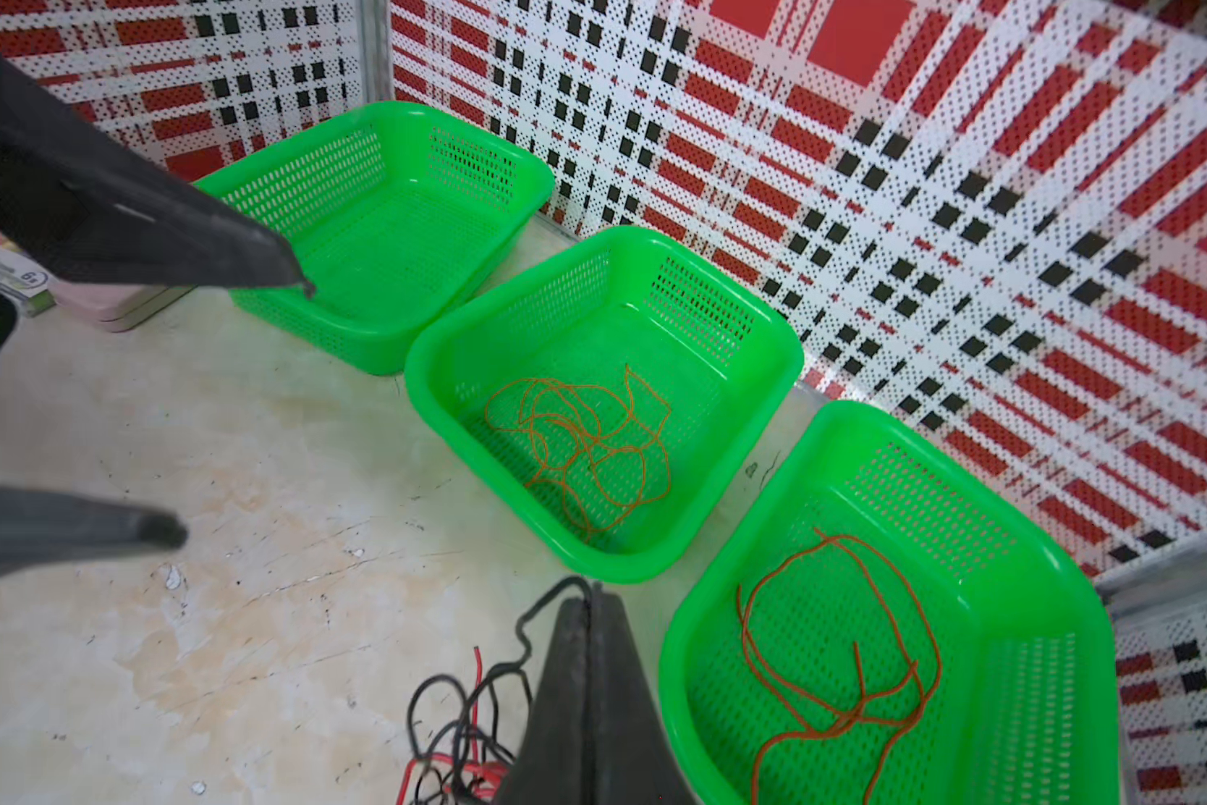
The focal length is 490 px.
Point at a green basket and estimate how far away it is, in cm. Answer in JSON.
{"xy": [400, 200], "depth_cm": 67.2}
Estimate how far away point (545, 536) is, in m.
0.330
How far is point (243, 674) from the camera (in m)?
0.319
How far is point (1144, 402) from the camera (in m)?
0.481
